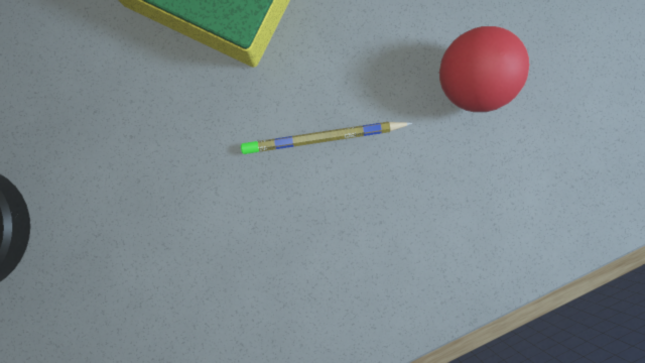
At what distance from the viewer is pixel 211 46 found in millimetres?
284

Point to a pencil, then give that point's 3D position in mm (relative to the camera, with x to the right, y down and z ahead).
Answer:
(320,137), at (-1, -31, 278)

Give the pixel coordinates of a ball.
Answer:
[484, 69]

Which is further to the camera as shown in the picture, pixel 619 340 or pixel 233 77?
pixel 619 340

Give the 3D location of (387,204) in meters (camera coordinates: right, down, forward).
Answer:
(0.047, 0.016, 0.283)

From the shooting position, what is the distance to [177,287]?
276 mm

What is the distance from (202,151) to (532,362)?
81.7 cm

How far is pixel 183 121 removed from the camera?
0.284 m

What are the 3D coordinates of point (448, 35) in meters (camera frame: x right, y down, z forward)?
(0.094, -0.109, 0.293)

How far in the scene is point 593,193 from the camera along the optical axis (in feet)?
0.942

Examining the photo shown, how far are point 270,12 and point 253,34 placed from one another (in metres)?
0.024

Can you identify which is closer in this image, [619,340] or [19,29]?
[19,29]

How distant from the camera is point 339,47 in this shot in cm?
29.0

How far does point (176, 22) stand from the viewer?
10.45 inches

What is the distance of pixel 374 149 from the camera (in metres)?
0.286

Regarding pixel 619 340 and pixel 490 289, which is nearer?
pixel 490 289

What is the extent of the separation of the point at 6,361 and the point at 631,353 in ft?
2.911

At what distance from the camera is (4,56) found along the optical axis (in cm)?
28.5

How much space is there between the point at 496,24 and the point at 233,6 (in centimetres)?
19.2
